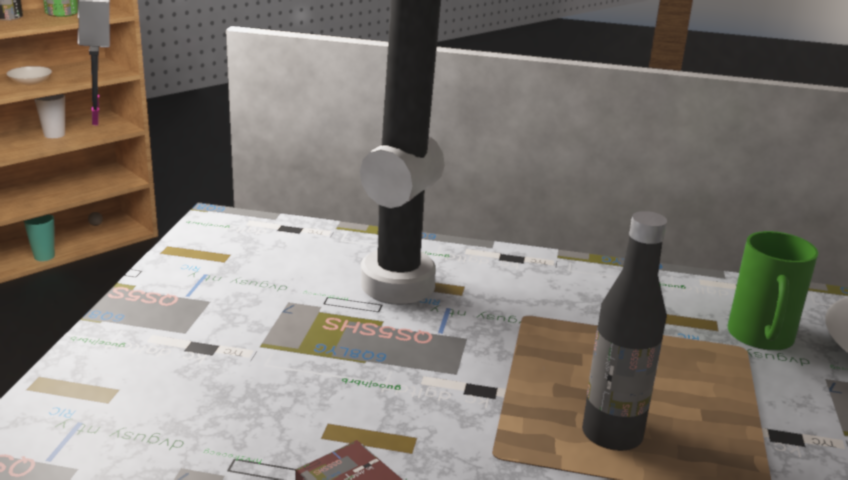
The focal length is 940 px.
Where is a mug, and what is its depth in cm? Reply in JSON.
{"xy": [771, 290], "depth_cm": 104.3}
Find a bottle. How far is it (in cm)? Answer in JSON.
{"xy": [628, 342], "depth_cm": 84.4}
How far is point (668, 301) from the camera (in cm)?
116.4
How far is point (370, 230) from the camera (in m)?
1.301
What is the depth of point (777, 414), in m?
0.966
